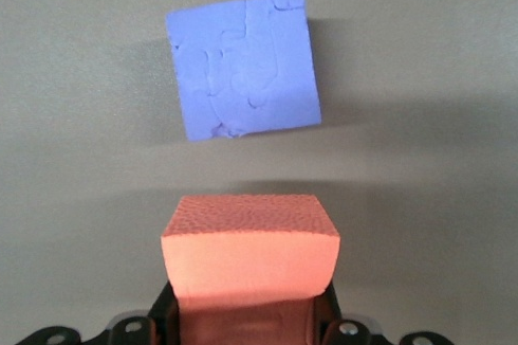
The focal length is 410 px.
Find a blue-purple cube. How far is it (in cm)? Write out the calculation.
Location: (242, 51)
Opposite edges: (177, 77), (311, 56)
Span in the image = sqrt((311 - 177)**2 + (77 - 56)**2) = 136 px
Physical span ~ 5.9 cm
Distance from the camera = focal length * physical span / span in the image = 410 * 5.9 / 136 = 17.8 cm
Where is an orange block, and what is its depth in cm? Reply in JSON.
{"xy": [248, 259], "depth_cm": 12.9}
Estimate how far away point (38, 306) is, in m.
0.26
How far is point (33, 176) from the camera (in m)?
0.25
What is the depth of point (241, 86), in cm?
18.0
